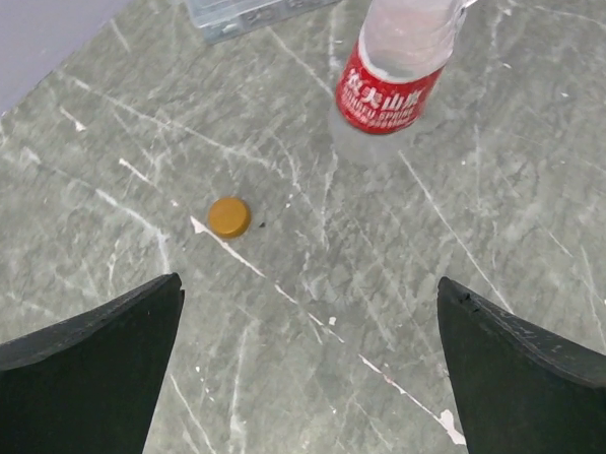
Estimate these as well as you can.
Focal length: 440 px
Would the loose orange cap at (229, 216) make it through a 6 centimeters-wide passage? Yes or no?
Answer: yes
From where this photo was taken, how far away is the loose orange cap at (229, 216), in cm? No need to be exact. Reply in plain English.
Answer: In this image, the depth of the loose orange cap at (229, 216) is roughly 43 centimeters.
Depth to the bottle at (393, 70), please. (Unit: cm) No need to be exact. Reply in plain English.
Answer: The bottle at (393, 70) sits 23 centimeters from the camera.
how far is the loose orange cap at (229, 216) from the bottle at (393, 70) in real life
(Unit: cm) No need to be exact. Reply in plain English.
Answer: The vector from the bottle at (393, 70) to the loose orange cap at (229, 216) has a length of 24 centimeters.
